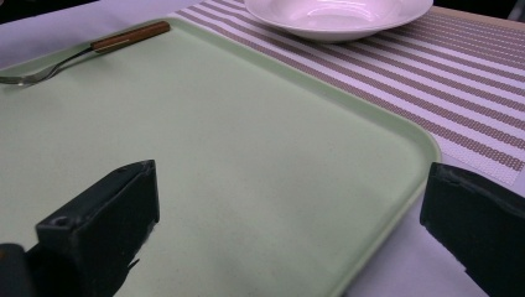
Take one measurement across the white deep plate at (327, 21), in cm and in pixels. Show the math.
Real size ≈ 14.2 cm
Opposite edges: (260, 21), (412, 21)
Size in pixels = 412 - 260 = 152 px
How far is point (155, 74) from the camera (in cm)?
27.7
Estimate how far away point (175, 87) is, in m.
0.257
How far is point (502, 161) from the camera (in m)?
0.171
